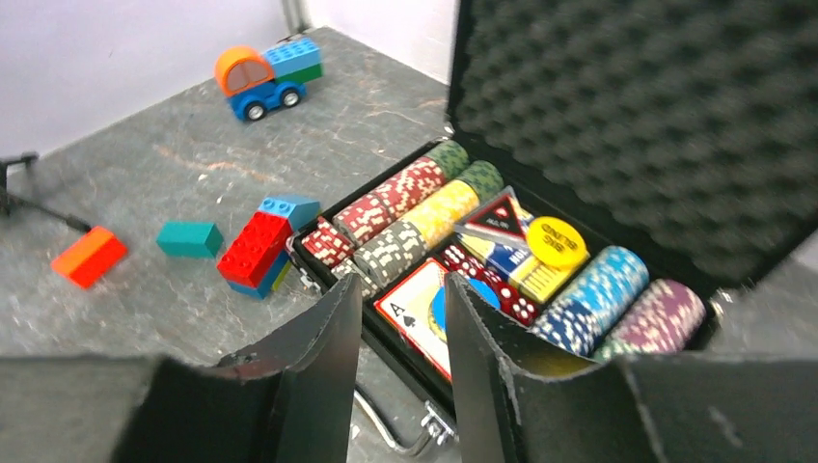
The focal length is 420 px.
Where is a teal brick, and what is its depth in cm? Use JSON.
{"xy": [188, 238], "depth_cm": 38.5}
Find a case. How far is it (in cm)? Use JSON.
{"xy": [632, 103], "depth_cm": 29.7}
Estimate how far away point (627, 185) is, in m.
0.332
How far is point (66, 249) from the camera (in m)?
0.416
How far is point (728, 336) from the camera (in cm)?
32.9
